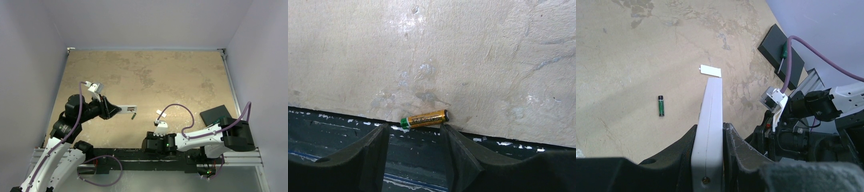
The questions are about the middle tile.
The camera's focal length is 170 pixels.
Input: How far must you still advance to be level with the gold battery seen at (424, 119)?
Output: Around 7 mm to go.
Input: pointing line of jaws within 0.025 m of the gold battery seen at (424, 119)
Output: Yep
